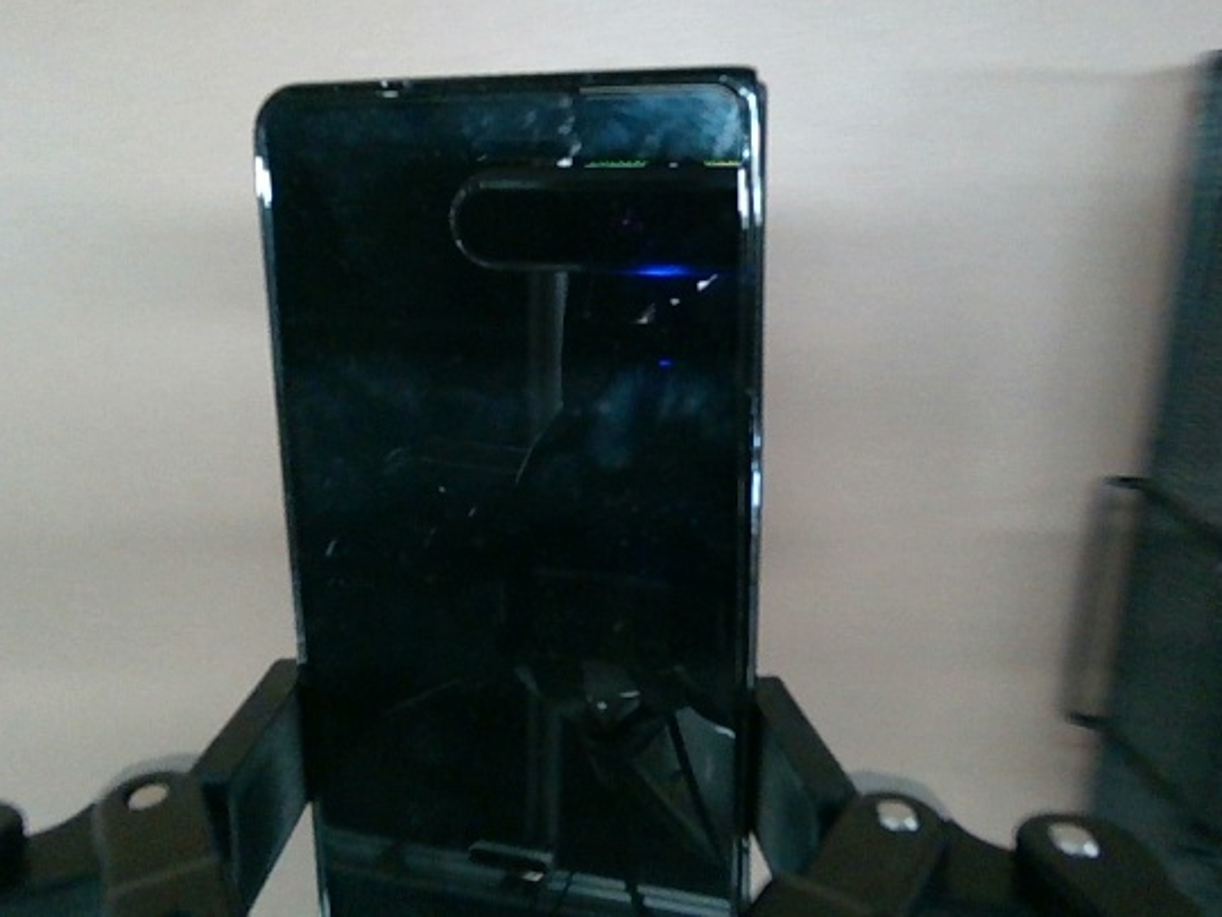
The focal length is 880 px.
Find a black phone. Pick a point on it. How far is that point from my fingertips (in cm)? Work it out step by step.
Where the fingertips would meet: pixel (538, 696), depth ≈ 16.4 cm
Black phone: pixel (512, 261), depth ≈ 11.6 cm
Forward = object depth - fingertip depth = 11.6 - 16.4 = -4.8 cm
Right of the fingertips ≈ 0.0 cm
Down from the fingertips ≈ -7.5 cm
Total distance = √(forward² + right² + down²) = √((-4.8)² + 0.0² + (-7.5)²) = 8.9 cm
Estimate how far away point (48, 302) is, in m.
0.283
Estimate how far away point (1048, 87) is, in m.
0.265
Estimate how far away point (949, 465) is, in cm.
29.1
